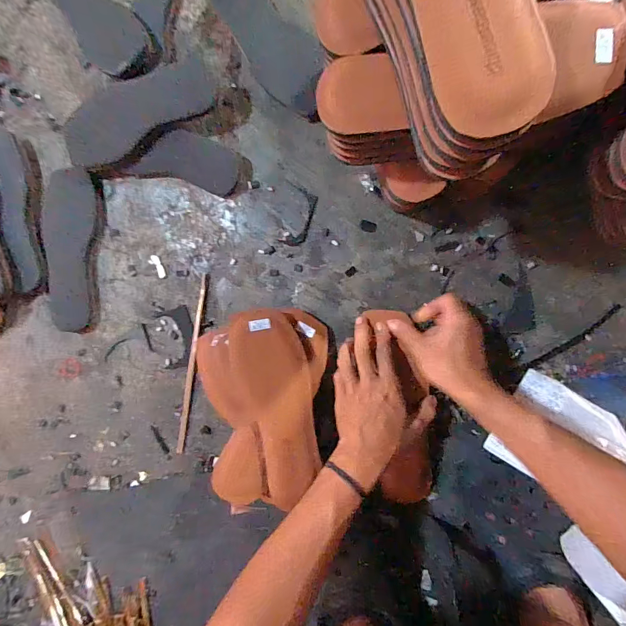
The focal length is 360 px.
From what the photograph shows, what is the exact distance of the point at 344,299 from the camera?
474 millimetres

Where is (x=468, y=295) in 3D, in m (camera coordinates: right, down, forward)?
(0.197, -0.022, 0.457)

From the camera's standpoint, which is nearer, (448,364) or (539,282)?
(448,364)

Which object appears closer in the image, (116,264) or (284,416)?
(284,416)

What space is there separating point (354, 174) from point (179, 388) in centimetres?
37.8

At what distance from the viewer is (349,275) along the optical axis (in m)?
0.473

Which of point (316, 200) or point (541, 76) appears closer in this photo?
point (541, 76)

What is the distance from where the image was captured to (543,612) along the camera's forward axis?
361 mm

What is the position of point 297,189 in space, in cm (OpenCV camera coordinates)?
(-2.1, -16.3, 47.8)

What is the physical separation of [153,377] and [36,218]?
29.7cm

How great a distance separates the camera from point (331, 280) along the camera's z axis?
478 millimetres

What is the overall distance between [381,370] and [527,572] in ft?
0.841

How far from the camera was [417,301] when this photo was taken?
1.502 feet

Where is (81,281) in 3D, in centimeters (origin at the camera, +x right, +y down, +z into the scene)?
(-34.2, -4.7, 53.4)

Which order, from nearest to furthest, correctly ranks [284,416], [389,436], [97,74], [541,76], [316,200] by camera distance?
[541,76] → [389,436] → [284,416] → [316,200] → [97,74]

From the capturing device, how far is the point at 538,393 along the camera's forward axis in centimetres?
42.8

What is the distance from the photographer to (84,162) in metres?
0.527

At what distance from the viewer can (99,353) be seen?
0.537 m

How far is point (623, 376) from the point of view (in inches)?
16.87

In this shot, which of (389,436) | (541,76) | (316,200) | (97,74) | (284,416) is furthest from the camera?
(97,74)

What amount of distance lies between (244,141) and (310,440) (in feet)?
1.301

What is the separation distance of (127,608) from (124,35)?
2.666ft

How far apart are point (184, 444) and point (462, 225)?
18.99 inches
